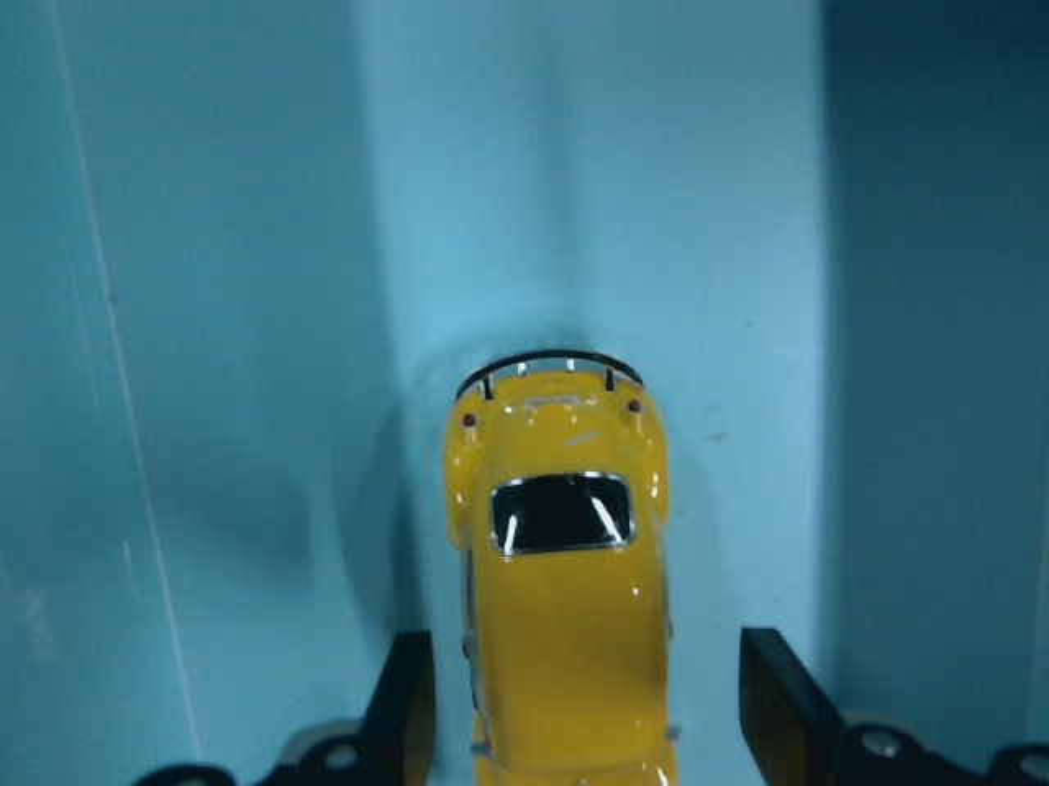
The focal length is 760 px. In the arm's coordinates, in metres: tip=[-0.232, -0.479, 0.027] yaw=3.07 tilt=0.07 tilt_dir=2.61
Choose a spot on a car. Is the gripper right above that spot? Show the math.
Car: at (554, 442)
Spot straight below the gripper: (583, 667)
Gap right in the image: about -0.007 m
Gap up in the image: about 0.050 m
Image right, in the arm's axes = (cos(yaw), sin(yaw)) = (cos(3.07), sin(3.07)) = (-0.997, 0.072)
Image up, in the arm's axes = (-sin(yaw), cos(yaw)) = (-0.072, -0.997)
Move = gap right * image right + gap up * image up = -0.007 * (-0.997, 0.072) + 0.050 * (-0.072, -0.997) = (0.003, -0.050) m
Goal = tip + move = (-0.232, -0.479) + (0.003, -0.050) = (-0.229, -0.529) m
Length of the move = sqrt(0.003^2 + (-0.050)^2) = 0.050 m
Lined up (within 0.02 m)? 0.050 >= 0.02, so no
